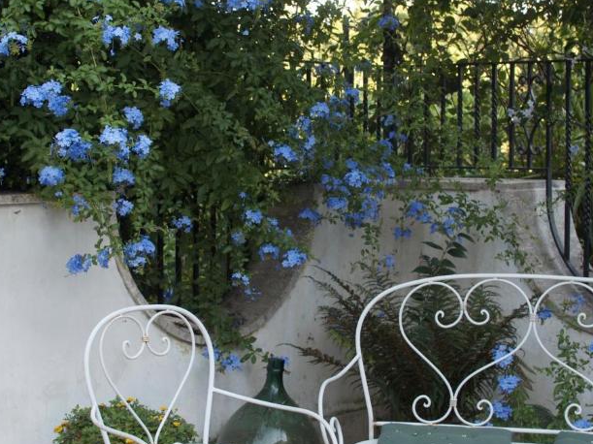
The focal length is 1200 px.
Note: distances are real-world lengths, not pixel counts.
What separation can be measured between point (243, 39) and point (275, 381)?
1.24m

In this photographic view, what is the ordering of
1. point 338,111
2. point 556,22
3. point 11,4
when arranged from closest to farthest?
point 11,4 → point 338,111 → point 556,22

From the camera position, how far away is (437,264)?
16.4 ft

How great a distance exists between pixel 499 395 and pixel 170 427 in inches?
56.7

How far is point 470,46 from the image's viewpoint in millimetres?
5642

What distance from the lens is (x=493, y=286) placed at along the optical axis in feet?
16.6

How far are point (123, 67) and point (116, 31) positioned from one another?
1.22ft

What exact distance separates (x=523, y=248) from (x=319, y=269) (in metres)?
0.86

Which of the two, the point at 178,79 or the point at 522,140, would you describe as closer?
the point at 178,79

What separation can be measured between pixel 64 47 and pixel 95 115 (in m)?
0.24

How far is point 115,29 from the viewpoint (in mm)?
3716

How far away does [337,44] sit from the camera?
481 centimetres

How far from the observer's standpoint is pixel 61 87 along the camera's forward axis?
12.1ft

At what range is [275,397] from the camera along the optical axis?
4268 millimetres

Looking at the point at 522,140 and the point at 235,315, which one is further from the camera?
the point at 522,140

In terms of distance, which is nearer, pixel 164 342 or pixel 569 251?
pixel 164 342

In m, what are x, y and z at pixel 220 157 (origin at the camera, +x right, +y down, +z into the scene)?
(-0.26, -0.22, 4.16)

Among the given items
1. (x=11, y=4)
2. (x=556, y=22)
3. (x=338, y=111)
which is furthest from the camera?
(x=556, y=22)

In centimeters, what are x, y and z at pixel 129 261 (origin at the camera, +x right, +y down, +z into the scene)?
(-55, 13, 395)

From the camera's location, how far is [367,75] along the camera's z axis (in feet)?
16.3

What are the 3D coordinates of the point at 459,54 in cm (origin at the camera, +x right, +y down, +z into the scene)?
(77, -79, 567)

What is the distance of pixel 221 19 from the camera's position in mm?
4345

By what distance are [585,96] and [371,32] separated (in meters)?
1.02
